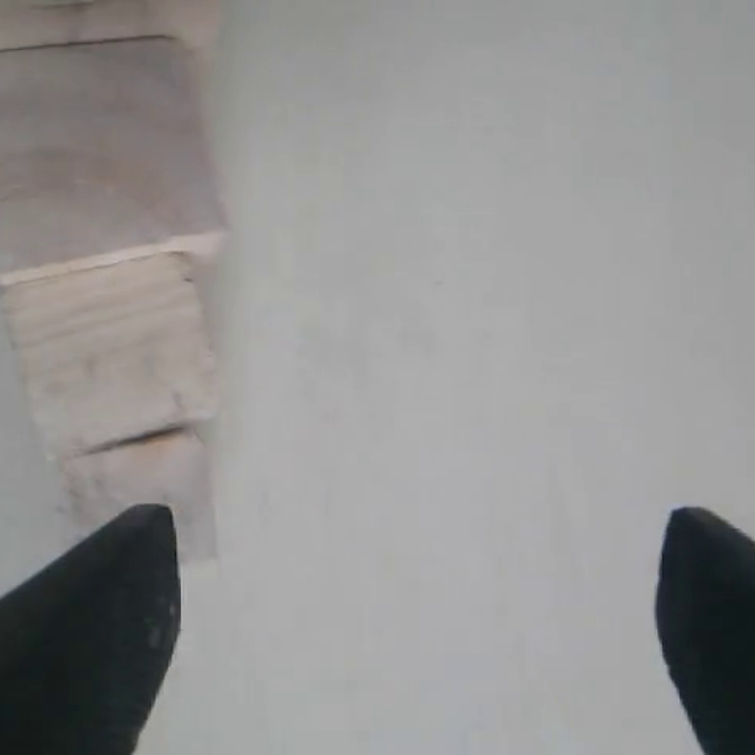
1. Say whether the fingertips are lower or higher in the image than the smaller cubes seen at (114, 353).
The fingertips are lower in the image.
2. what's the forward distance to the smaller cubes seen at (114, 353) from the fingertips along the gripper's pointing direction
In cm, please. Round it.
Along the tool axis, the smaller cubes seen at (114, 353) sit beyond the tool tip by 11 centimetres.
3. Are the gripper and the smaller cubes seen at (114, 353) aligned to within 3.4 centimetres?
No
